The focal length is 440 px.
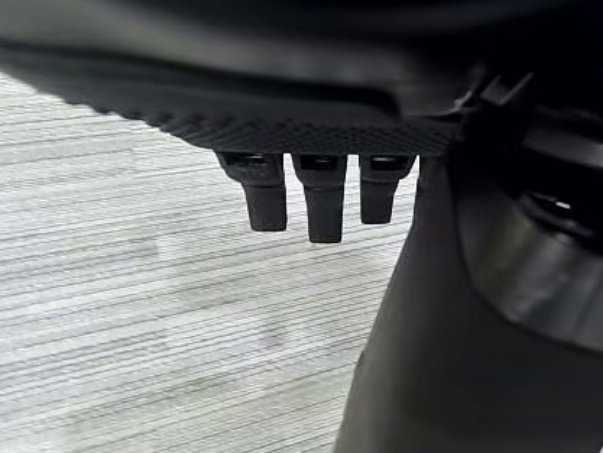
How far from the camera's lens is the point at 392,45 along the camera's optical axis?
0.059 m

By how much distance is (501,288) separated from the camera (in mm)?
61

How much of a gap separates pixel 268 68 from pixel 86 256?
20.47 inches

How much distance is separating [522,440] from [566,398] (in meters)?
0.013

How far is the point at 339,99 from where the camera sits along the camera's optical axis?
6.7 centimetres

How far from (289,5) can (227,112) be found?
0.075ft

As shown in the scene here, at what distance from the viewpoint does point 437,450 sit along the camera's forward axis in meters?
0.082

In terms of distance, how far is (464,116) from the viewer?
0.069 meters

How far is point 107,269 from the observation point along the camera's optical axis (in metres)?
0.528

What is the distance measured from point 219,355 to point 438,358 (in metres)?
0.460

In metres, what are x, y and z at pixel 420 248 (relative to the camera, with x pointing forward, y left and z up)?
(0.075, -0.021, -0.004)

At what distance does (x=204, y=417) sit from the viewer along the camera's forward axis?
1.603ft

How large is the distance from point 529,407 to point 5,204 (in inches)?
23.37

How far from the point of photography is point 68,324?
1.681 feet

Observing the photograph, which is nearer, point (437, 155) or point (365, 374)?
point (437, 155)

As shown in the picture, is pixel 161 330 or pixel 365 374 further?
pixel 161 330

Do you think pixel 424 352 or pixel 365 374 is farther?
pixel 365 374

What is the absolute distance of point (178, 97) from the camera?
7.2 centimetres

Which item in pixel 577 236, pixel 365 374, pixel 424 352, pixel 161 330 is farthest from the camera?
pixel 161 330

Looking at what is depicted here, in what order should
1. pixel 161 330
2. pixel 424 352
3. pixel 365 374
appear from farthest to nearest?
pixel 161 330
pixel 365 374
pixel 424 352

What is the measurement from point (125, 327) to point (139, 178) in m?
0.169

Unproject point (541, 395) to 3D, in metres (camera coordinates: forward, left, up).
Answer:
(0.066, -0.039, -0.027)

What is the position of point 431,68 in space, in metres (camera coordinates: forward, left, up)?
(0.061, -0.019, 0.023)
